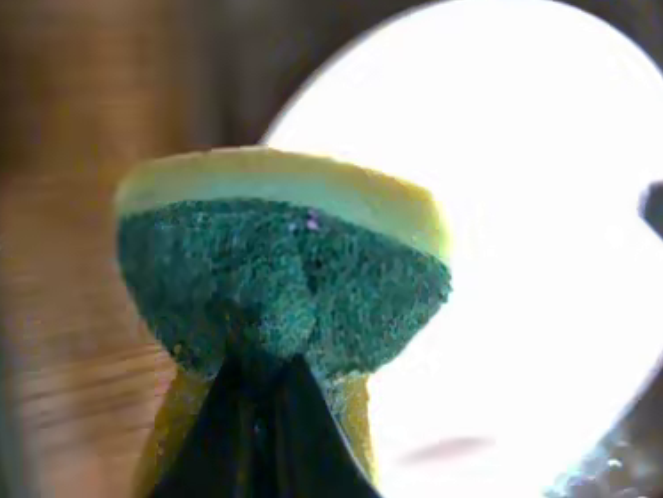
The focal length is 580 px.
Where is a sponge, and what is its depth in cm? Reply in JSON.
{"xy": [281, 244], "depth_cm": 8.4}
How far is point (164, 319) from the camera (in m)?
0.088
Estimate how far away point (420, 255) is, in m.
0.087
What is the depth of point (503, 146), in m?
0.219
